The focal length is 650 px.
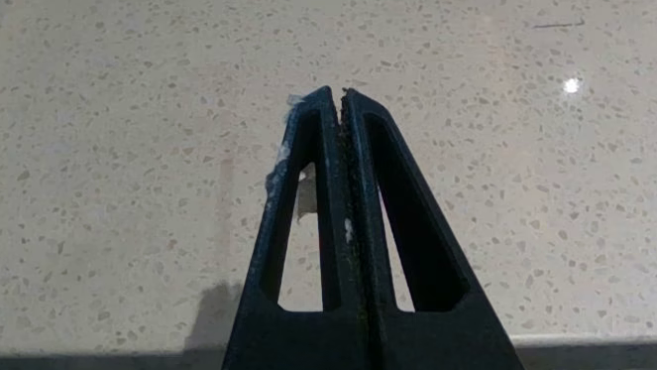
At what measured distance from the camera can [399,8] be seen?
12.85 inches

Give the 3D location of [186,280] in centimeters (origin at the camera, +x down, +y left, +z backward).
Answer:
(3.7, 5.6, -25.1)

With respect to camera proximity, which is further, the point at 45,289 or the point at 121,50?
the point at 121,50

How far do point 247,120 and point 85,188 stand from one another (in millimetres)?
77

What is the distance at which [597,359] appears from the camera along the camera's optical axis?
25.3 cm

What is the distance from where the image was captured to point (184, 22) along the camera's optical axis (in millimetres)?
321

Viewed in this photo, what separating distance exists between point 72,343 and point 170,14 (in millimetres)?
172

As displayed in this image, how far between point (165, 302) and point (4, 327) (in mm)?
62

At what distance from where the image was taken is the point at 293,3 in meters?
0.328

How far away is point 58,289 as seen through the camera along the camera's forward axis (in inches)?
9.76

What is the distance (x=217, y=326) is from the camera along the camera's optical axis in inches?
9.52

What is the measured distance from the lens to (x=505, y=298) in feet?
0.819

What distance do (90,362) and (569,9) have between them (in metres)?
0.276

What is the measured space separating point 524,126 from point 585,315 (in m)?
0.084

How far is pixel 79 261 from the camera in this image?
0.254 metres

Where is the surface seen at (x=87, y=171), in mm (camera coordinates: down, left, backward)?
(-6, 106, -274)

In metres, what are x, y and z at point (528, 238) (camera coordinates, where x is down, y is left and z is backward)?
(0.021, -0.078, -0.262)

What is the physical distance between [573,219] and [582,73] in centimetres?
7.7

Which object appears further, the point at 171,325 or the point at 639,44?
the point at 639,44

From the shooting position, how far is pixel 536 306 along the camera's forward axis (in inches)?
9.77

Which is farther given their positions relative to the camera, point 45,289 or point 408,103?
point 408,103
